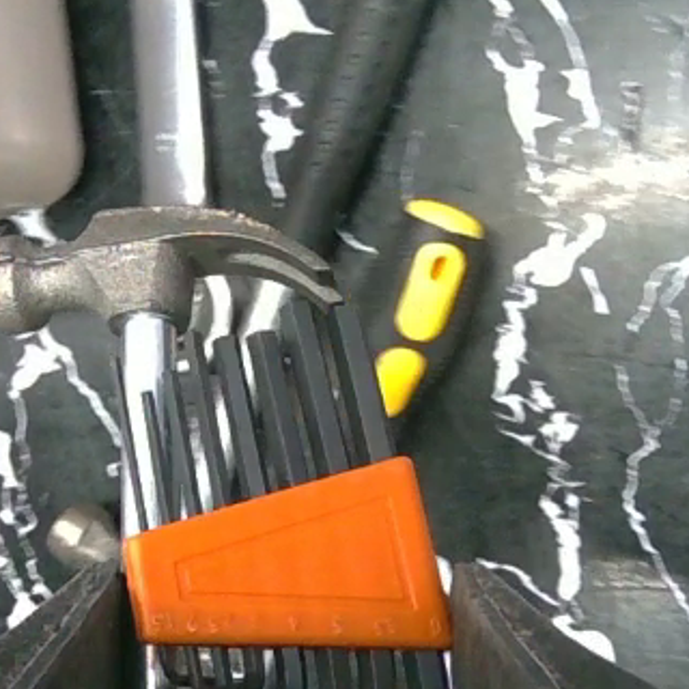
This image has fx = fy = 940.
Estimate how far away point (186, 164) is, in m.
0.254
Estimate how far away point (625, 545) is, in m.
0.227
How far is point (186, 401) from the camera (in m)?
0.160
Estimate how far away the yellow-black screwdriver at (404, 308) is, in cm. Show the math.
Actual size: about 2.6 cm
Edges: (367, 294), (464, 330)
Apparent size = sqrt((464 - 367)^2 + (330 - 294)^2) = 103 px
Distance = focal length * actual size / apparent size = 940 * 2.6 / 103 = 23.7 cm
